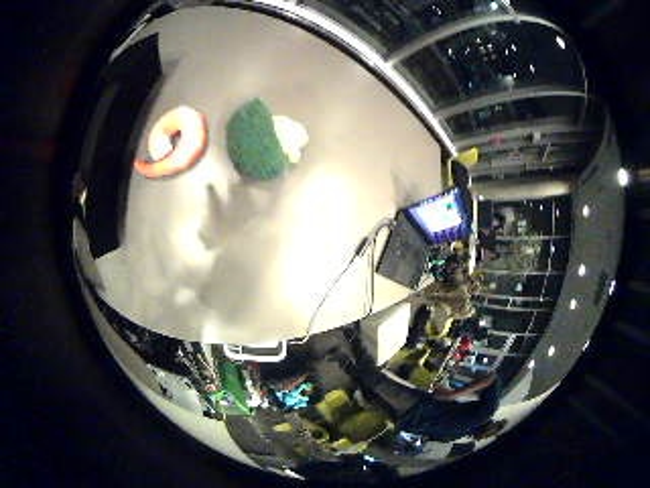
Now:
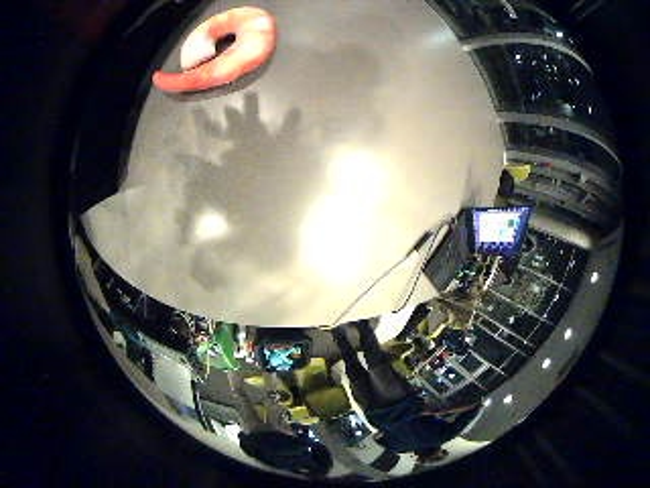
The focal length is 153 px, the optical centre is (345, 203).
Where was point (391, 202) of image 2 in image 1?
[316, 222]
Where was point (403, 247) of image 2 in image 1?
[343, 255]
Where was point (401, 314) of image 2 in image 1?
[395, 322]
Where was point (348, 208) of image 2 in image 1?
[280, 234]
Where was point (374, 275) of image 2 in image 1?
[325, 284]
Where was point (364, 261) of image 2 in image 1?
[309, 273]
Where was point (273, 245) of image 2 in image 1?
[232, 270]
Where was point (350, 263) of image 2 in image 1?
[296, 276]
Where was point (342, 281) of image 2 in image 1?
[295, 293]
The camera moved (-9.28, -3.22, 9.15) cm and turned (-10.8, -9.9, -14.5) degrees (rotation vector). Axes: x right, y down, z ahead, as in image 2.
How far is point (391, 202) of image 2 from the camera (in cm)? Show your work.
In image 1: (316, 222)
Lens distortion: small
Corrected for the turn = (316, 222) rotated by (10.8, 9.9, 14.5) degrees = (342, 189)
Parallax in x = 342 − 391 = -49 px
Pixels from centre = 342 − 345 = -3 px
Depth = (focal length × move right − pixels from centre × move ahead) ÷ parallax = (153 × (-9.28) − (-3) × 9.15) ÷ (-49) = (-1419.84 − (-27.45)) ÷ (-49) = -1392.39 ÷ (-49) = 28.4 cm
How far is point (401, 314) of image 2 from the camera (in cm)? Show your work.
In image 1: (395, 322)
Lens distortion: too large to triangulate
Depth by eye ≈ 118.1 cm
